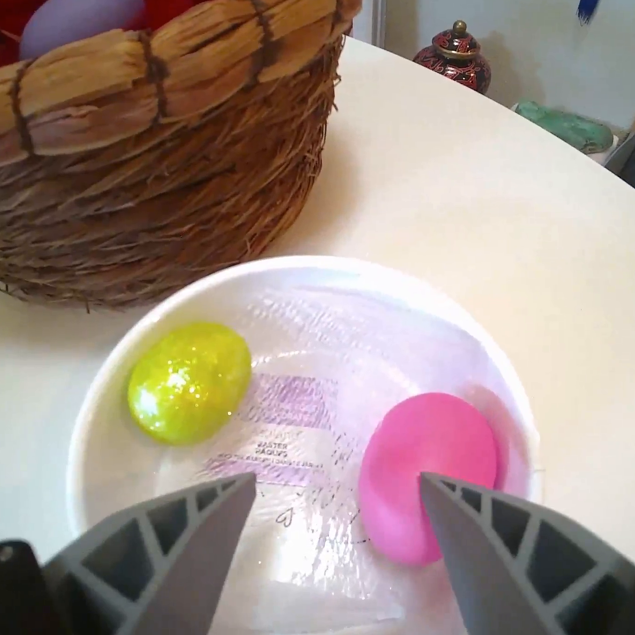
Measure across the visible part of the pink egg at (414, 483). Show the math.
Physical span ≈ 5.1 cm
Edges: (371, 541), (473, 406)
Span in the image = √((473 − 371)² + (541 − 406)²) = 169 px
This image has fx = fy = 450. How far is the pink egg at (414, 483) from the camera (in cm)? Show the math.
Depth = focal length × physical span ÷ span in the image = 450 × 5.1 ÷ 169 = 13.6 cm
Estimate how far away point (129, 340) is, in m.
0.145
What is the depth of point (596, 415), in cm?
19.3
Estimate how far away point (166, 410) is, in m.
0.136
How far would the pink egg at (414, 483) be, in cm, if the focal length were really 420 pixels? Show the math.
Depth = focal length × physical span ÷ span in the image = 420 × 5.1 ÷ 169 = 12.7 cm
